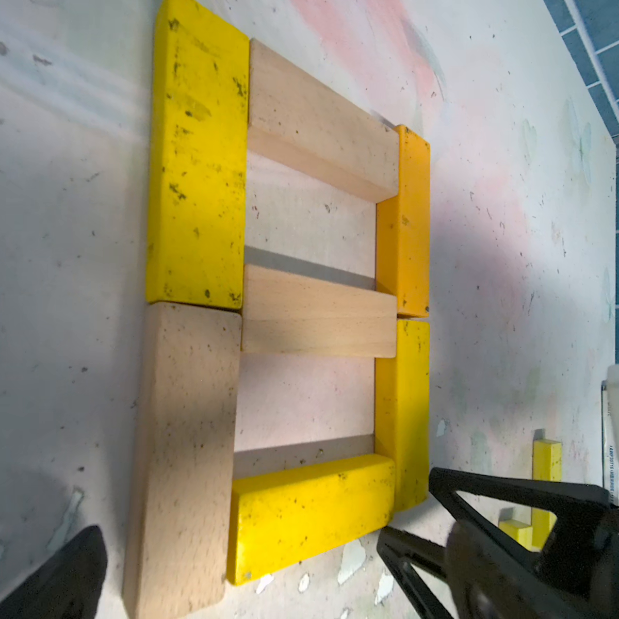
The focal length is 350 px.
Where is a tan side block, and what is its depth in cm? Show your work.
Position in the image: (185, 426)
Edges: (134, 459), (233, 467)
Apparent span = sqrt((233 - 134)**2 + (467 - 459)**2) = 99 px
Actual span ~ 3.1 cm
Distance from the camera = focal length * actual span / apparent span = 350 * 3.1 / 99 = 11.0 cm
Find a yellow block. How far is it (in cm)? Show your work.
Position in the image: (195, 248)
Edges: (150, 152), (246, 155)
Apparent span = sqrt((246 - 150)**2 + (155 - 152)**2) = 96 px
Actual span ~ 3.1 cm
Distance from the camera = focal length * actual span / apparent span = 350 * 3.1 / 96 = 11.3 cm
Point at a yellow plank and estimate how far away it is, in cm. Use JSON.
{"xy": [402, 394], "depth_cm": 17.5}
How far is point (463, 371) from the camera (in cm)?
24.3
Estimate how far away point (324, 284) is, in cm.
14.3
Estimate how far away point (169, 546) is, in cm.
10.4
